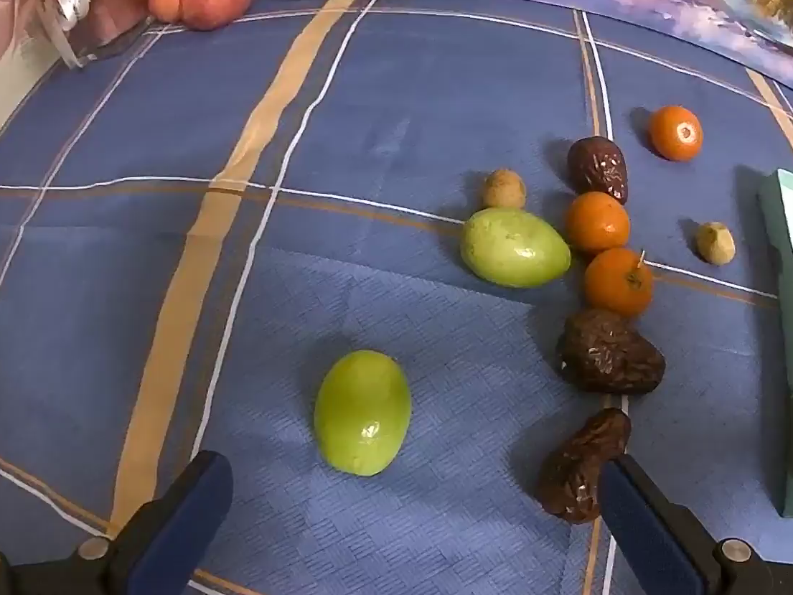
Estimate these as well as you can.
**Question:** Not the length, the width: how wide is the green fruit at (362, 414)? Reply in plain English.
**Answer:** I'd put it at 3.7 cm.

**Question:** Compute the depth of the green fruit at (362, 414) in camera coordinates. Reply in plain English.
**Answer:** The camera is 16.3 cm from the green fruit at (362, 414).

